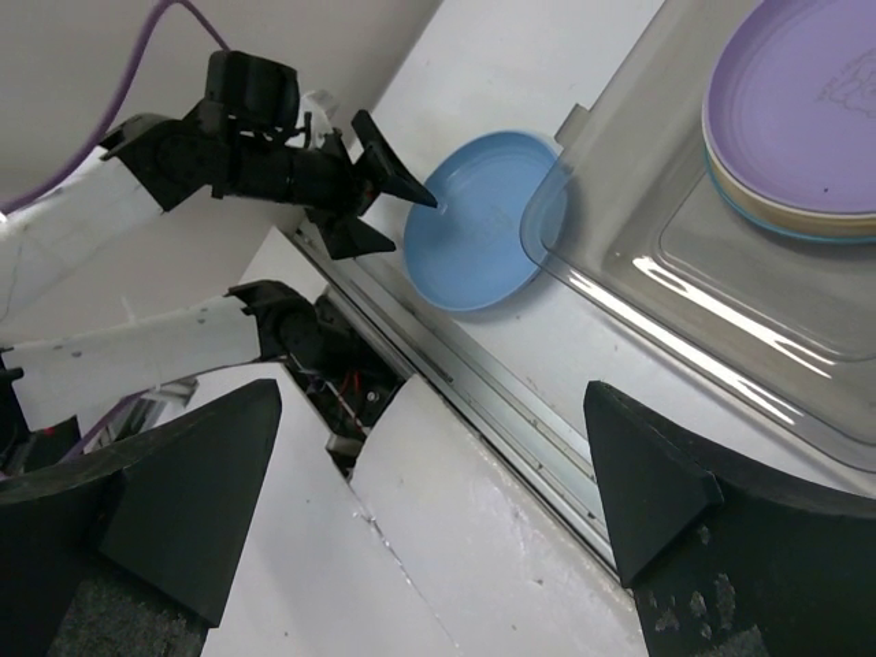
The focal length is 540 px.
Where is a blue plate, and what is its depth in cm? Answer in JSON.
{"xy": [467, 260], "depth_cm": 57.2}
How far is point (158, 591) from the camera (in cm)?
9.0
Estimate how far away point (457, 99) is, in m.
0.659
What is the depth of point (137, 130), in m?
0.402
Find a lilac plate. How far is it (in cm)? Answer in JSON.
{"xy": [789, 115], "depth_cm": 36.6}
